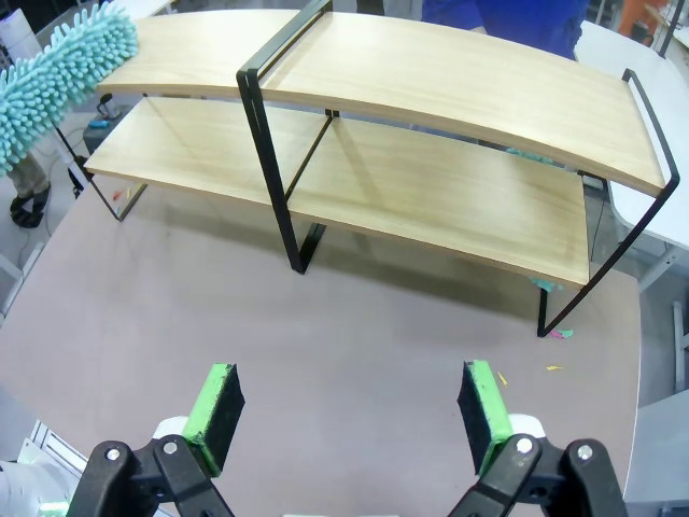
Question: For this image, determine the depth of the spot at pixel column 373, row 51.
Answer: Approximately 358 millimetres.

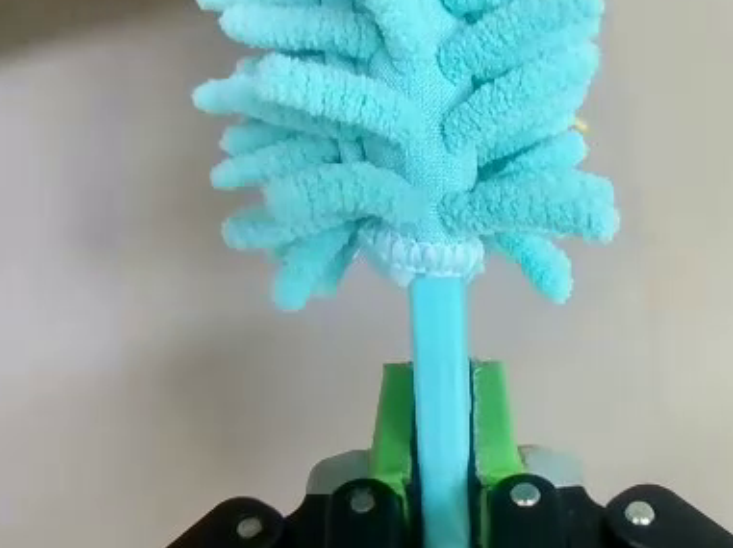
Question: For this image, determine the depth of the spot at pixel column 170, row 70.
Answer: Approximately 307 millimetres.

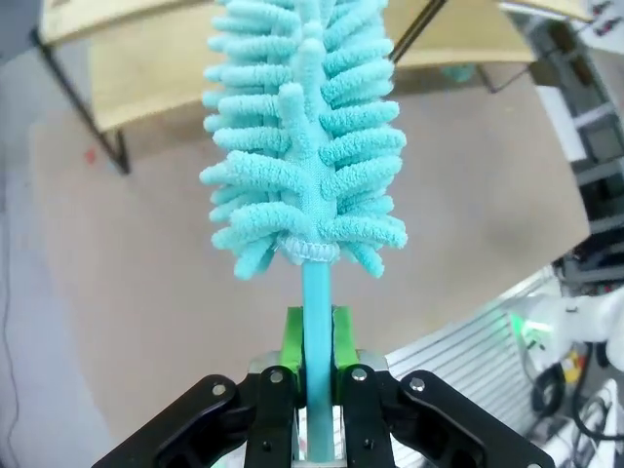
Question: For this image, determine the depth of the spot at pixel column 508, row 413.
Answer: Approximately 788 millimetres.

